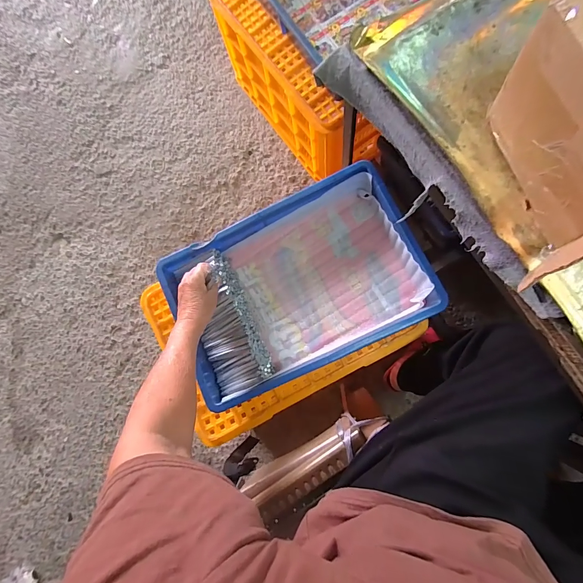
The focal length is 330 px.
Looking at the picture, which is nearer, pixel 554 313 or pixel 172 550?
pixel 172 550

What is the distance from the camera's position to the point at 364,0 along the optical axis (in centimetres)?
66.5

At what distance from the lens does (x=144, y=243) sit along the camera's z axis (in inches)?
37.30

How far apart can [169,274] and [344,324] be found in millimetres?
333

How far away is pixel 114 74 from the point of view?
100.4 centimetres

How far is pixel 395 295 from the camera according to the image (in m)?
0.604

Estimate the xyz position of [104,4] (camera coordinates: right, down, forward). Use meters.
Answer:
(-0.603, -0.923, 1.023)

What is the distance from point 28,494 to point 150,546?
0.969 meters

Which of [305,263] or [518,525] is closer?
[518,525]

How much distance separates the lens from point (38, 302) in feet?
3.108

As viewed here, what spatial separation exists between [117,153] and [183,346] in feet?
2.739

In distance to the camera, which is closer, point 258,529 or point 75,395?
point 258,529

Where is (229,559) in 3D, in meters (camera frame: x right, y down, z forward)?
(-0.037, 0.161, 0.197)

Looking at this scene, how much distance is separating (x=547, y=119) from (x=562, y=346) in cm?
21.9

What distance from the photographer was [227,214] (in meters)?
0.936

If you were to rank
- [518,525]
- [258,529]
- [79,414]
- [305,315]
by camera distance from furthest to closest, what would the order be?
[79,414] > [305,315] > [518,525] > [258,529]

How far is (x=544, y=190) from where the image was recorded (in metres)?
0.294

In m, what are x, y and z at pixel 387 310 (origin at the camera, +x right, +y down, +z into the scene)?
(0.173, 0.034, 0.596)

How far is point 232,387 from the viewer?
0.565 meters

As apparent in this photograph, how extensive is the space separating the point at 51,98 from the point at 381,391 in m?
1.318

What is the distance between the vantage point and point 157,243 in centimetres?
94.5

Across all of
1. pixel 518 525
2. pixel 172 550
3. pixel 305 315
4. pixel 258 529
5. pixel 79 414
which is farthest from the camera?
pixel 79 414

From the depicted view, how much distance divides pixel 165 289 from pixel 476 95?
528mm
